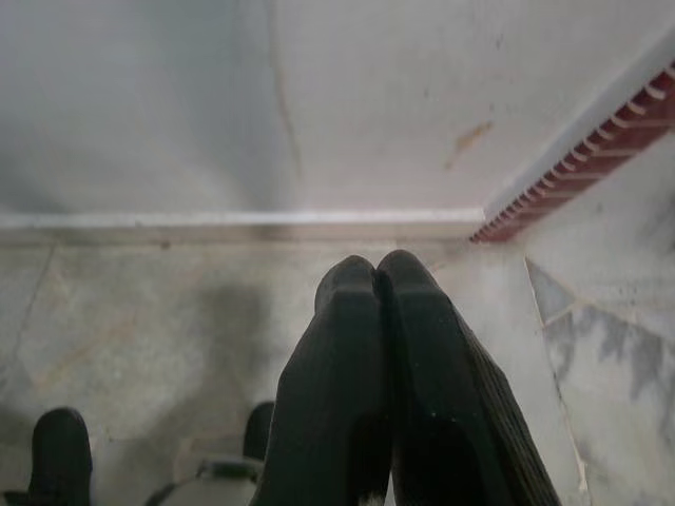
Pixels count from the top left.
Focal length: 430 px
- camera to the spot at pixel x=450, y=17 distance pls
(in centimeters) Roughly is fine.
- Seen from the camera, the spot at pixel x=450, y=17 lies at a depth of 29 centimeters.
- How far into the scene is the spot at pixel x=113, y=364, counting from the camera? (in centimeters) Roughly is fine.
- From the viewpoint of this photo, the spot at pixel x=113, y=364 is 63 centimeters away.
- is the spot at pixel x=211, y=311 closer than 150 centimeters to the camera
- Yes
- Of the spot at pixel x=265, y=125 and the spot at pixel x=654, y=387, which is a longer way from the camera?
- Seen from the camera, of the spot at pixel x=265, y=125 and the spot at pixel x=654, y=387 the further one is the spot at pixel x=654, y=387.
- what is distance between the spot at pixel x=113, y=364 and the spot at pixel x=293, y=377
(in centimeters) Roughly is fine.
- The estimated distance from the spot at pixel x=293, y=377 to the spot at pixel x=113, y=364 is 67 centimeters.
